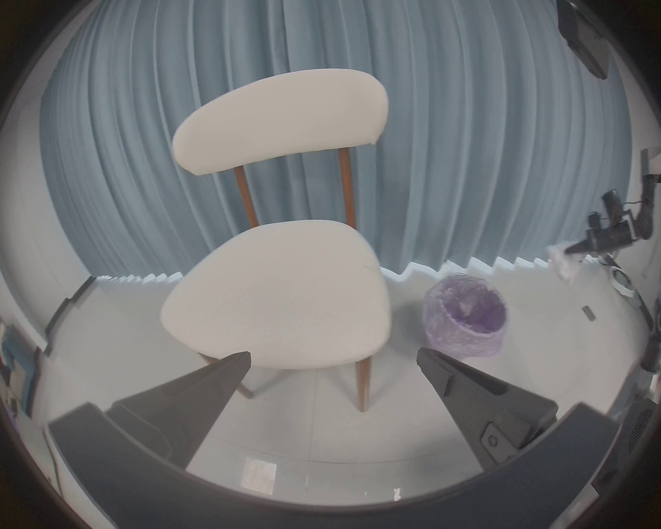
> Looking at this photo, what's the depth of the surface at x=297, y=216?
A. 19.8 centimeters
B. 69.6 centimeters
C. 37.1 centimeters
B
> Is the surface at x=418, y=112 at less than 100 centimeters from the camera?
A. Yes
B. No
A
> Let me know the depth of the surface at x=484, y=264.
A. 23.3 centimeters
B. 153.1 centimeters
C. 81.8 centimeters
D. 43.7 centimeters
C
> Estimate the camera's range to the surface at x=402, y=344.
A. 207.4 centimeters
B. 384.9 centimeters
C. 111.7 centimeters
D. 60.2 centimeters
D
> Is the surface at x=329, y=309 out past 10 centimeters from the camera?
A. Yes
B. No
A
